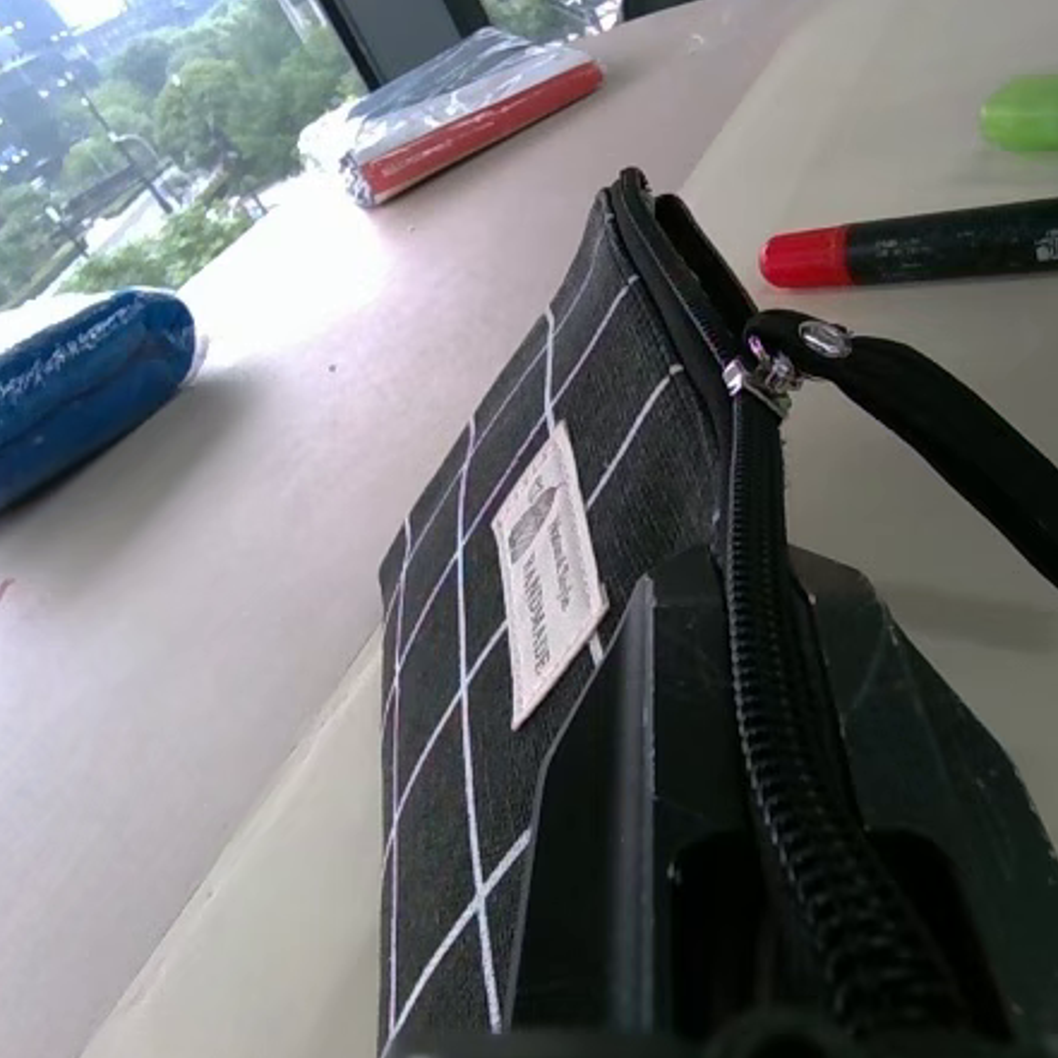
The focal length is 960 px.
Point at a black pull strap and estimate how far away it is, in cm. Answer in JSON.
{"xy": [953, 452], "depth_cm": 11.6}
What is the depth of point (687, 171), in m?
0.40
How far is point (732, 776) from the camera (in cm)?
6.3
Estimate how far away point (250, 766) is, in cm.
23.0
